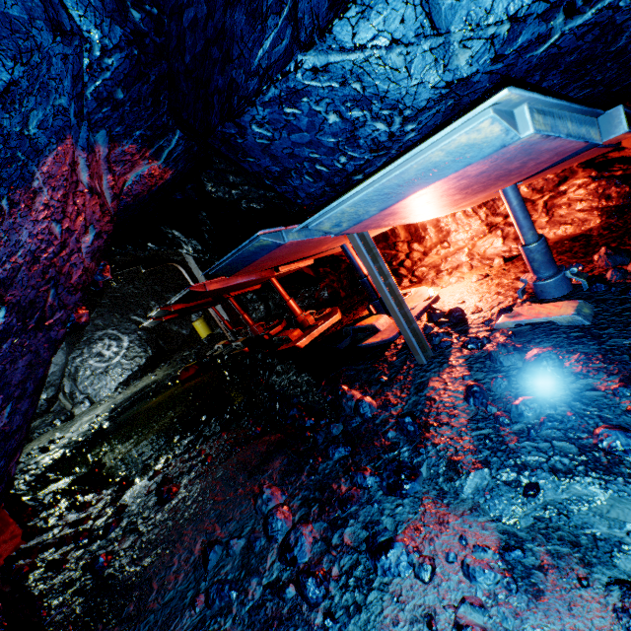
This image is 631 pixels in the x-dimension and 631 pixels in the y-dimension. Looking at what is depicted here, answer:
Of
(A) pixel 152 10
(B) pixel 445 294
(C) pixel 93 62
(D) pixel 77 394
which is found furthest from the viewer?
(D) pixel 77 394

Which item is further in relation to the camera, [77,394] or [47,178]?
[77,394]

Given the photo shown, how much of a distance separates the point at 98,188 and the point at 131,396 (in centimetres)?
1216

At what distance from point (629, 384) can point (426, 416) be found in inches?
58.5

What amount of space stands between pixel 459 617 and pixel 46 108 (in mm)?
3108

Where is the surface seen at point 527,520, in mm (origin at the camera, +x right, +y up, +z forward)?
(1279, -1232, 1899)

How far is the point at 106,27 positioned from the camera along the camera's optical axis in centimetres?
163

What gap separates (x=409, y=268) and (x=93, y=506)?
7.26 m

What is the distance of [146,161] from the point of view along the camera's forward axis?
2.48 meters

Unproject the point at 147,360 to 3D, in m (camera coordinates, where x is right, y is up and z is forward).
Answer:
(-8.09, -2.16, 15.19)

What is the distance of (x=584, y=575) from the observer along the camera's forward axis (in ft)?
5.11

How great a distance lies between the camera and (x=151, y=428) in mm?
7742

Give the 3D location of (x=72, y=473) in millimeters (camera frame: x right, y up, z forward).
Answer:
(-5720, -3724, 7426)

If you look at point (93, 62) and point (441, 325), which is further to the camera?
point (441, 325)

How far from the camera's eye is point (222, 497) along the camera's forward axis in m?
3.51

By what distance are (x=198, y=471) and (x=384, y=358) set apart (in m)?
2.97

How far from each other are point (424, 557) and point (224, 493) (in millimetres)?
2444

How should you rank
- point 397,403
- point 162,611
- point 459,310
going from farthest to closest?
1. point 459,310
2. point 397,403
3. point 162,611

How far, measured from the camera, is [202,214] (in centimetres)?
530

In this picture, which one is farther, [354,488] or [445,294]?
[445,294]

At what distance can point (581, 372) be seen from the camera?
2574mm

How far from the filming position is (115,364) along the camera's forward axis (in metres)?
14.8

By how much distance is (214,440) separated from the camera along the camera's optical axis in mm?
5090
